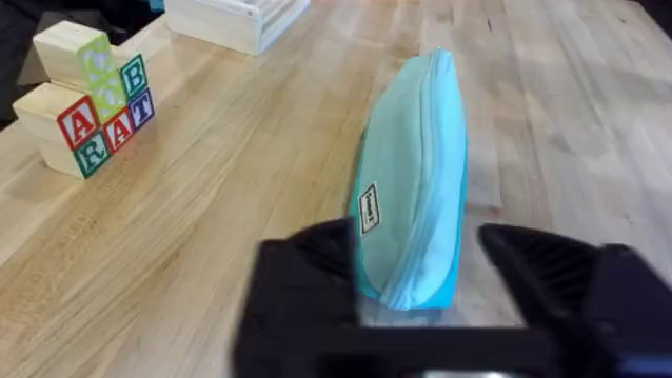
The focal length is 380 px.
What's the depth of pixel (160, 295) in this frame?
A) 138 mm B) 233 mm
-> B) 233 mm
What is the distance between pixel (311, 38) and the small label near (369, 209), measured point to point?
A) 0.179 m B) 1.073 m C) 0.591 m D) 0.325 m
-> D) 0.325 m
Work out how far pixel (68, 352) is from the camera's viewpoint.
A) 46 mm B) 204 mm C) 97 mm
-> B) 204 mm
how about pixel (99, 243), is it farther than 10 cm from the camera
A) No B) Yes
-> B) Yes
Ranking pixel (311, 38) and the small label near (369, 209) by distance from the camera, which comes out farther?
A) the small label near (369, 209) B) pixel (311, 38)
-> B) pixel (311, 38)
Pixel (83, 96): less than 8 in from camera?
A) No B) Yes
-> A) No
